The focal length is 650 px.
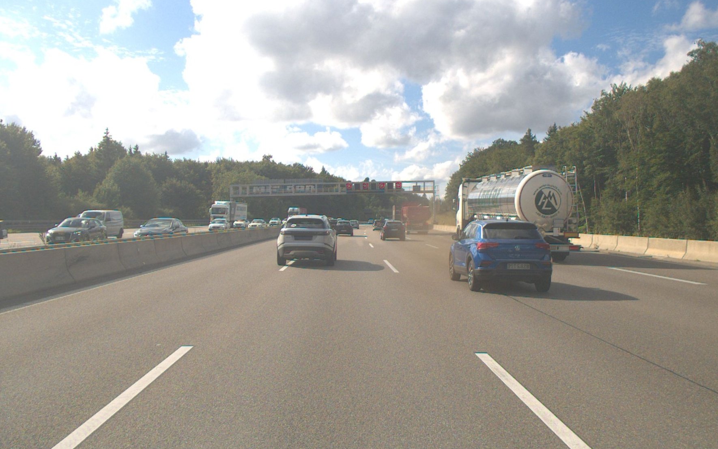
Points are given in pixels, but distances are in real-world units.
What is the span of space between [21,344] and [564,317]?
7962 mm

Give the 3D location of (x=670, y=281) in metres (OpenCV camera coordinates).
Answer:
(8.07, 1.41, 17.04)

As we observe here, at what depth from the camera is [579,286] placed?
617 inches

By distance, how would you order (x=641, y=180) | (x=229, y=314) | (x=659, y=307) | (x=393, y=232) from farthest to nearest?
(x=641, y=180)
(x=393, y=232)
(x=659, y=307)
(x=229, y=314)

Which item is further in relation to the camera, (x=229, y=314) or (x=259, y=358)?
(x=229, y=314)

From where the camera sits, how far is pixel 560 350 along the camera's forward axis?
783 centimetres

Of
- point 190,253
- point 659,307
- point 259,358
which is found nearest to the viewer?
point 259,358

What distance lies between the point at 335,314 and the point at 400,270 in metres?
9.37

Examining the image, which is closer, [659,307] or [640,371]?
[640,371]

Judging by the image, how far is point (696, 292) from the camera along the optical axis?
1448 cm

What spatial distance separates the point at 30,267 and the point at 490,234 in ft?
30.8

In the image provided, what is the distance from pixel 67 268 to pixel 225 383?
10.3 metres

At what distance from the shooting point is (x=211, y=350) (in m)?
7.65

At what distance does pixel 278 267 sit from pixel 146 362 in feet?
44.8

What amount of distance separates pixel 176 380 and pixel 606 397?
3.94m

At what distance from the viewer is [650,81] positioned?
7533 centimetres

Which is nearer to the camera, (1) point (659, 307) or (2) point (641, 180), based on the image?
(1) point (659, 307)

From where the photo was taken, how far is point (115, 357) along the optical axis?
7.27m

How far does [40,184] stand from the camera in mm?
75553

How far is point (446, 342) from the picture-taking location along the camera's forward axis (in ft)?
27.4

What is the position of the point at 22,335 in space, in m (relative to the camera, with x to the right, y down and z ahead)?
(-4.39, 1.38, 8.53)

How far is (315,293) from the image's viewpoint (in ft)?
45.0

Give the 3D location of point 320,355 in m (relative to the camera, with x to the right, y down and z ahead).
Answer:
(-0.44, 1.43, 7.51)
